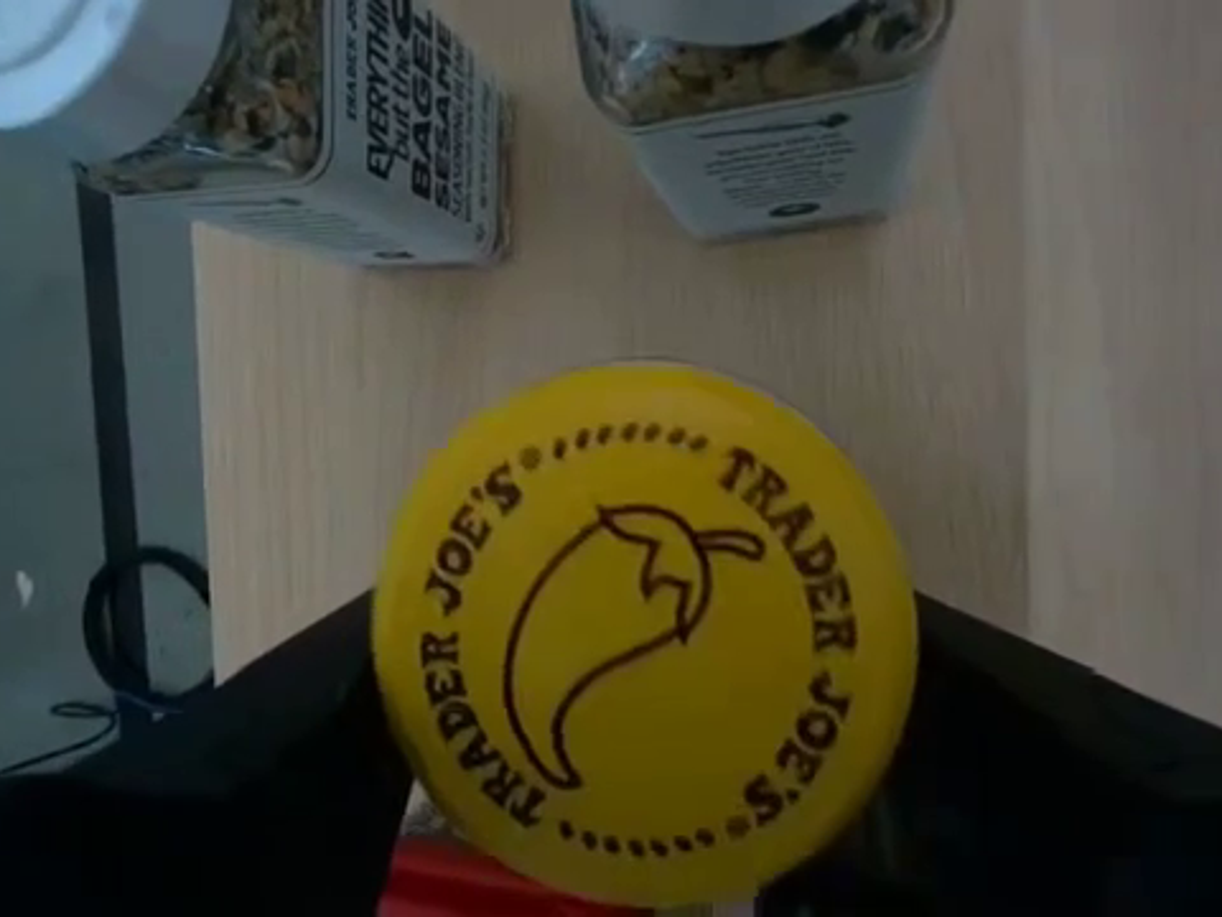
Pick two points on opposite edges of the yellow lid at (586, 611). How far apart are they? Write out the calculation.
Real size ≈ 4.8 cm
Endpoints: (395, 535), (896, 735)
Size in pixels = √((896 - 395)² + (735 - 535)²) = 539 px
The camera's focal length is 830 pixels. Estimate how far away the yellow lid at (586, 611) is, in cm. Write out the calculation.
Depth = focal length × real size / size in pixels = 830 × 4.8 / 539 = 7.4 cm
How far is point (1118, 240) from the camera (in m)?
0.283
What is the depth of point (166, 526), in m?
1.345
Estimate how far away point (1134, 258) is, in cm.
28.2
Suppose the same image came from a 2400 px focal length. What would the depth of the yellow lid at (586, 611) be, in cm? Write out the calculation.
Depth = focal length × real size / size in pixels = 2400 × 4.8 / 539 = 21.4 cm
